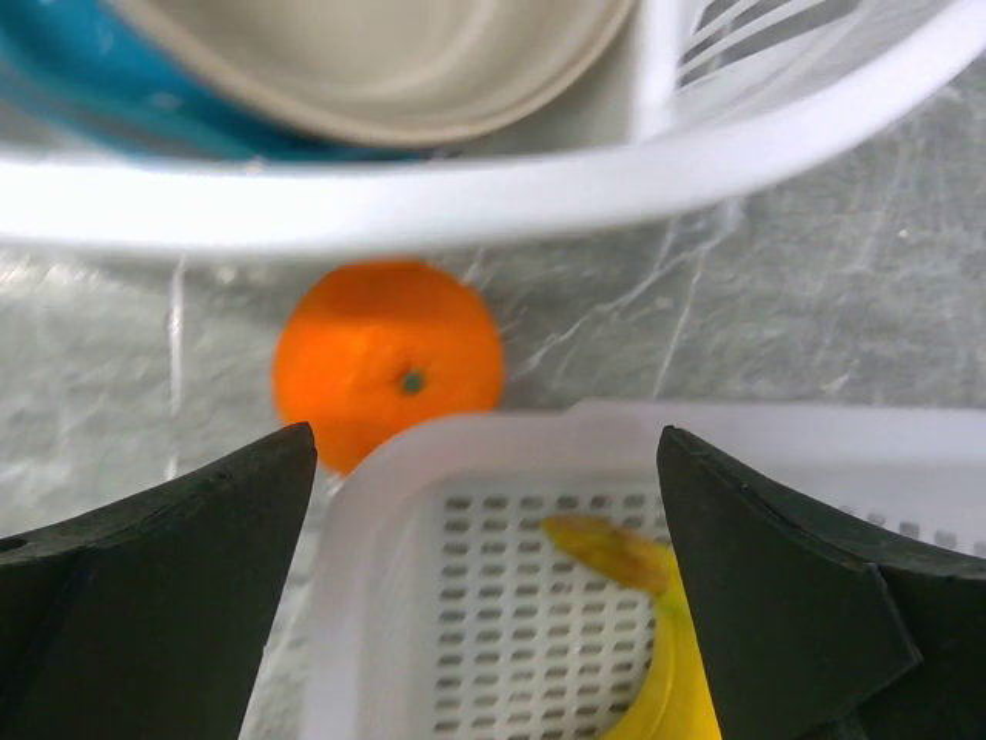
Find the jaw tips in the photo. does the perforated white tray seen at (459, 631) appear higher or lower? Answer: Lower.
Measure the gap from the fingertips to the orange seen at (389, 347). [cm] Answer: About 4.7 cm.
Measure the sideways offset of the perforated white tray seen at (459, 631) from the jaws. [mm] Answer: Left: 14 mm.
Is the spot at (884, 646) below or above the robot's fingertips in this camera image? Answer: Below.
